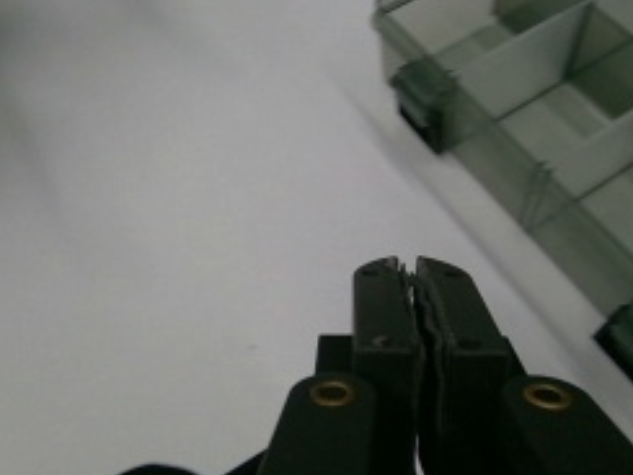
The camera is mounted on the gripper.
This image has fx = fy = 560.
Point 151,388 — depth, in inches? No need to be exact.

Roughly 8in.

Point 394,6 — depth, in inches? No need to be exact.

Roughly 9in.

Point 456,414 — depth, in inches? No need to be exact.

Roughly 3in.

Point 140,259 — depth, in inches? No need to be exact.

Roughly 9in.

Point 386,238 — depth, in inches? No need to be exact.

Roughly 8in.

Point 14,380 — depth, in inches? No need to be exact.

Roughly 8in.

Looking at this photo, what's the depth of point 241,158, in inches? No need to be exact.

Roughly 10in.

